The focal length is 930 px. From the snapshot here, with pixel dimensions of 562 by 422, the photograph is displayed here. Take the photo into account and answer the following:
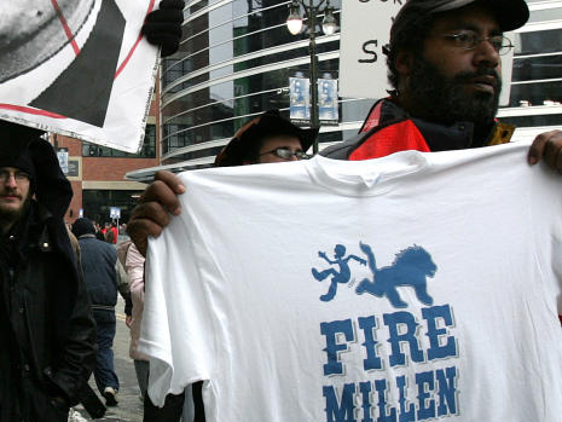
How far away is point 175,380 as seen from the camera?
2.27 metres

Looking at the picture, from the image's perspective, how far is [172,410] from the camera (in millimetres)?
4028

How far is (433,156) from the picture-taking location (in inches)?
101

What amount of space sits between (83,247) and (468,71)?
560 centimetres

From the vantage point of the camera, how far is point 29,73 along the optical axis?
2.15 metres

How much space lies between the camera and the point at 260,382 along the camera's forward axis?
7.71ft

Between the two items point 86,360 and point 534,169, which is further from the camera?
point 86,360

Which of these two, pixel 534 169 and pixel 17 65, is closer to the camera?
pixel 17 65

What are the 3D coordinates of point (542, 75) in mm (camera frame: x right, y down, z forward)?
(10094, -5375, 38605)

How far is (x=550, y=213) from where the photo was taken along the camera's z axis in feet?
8.54

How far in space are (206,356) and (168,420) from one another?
195 cm

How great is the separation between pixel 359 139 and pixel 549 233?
609 mm

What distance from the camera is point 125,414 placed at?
28.4ft

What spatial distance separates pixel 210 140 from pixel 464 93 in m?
50.5

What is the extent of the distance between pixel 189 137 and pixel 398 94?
175 ft

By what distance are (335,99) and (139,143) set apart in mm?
35881

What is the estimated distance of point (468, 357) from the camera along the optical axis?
2.44 metres

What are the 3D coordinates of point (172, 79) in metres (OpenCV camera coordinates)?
(-7.28, -8.81, 61.42)

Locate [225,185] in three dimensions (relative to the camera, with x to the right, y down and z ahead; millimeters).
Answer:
(-152, -68, 2499)

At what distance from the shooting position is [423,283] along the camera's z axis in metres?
2.50

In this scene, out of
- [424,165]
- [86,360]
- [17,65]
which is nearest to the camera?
[17,65]

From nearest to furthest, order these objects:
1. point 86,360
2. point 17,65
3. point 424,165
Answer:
point 17,65
point 424,165
point 86,360
